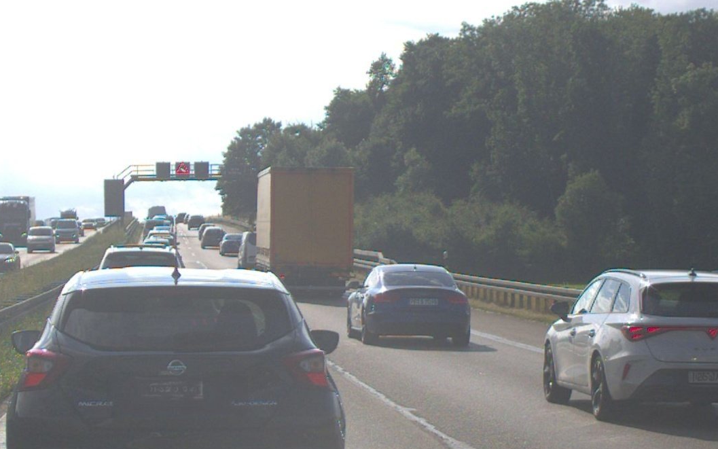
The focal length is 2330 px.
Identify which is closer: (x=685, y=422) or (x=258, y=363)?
(x=258, y=363)

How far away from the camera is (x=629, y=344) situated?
71.6ft

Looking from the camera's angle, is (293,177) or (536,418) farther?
(293,177)

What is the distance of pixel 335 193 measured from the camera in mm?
70829

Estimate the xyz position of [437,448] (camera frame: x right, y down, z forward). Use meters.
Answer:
(0.63, 1.79, 18.77)

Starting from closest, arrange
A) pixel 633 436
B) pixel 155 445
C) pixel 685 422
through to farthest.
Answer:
pixel 155 445 < pixel 633 436 < pixel 685 422

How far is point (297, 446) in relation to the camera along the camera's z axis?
11.4 metres

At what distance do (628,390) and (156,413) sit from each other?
11110 mm

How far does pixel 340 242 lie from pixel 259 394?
59451mm

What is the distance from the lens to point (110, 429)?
11.2 metres

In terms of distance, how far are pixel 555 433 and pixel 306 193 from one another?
166 feet

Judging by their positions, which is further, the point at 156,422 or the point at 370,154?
the point at 370,154

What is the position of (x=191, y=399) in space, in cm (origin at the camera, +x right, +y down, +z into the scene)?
(-83, 85, 1143)

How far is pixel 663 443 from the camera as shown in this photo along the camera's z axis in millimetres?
19788

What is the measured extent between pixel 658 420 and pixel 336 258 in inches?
1907

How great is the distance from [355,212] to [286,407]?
5936 centimetres

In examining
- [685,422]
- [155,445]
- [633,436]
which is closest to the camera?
[155,445]

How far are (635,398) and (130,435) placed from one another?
427 inches

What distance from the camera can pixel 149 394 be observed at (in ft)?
37.1

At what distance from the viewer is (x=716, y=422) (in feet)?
73.2

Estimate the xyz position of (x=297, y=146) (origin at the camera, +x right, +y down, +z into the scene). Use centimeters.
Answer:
(-188, -235, 7072)

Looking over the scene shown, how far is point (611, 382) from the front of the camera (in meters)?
22.6

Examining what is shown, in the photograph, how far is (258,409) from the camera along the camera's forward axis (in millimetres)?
11273
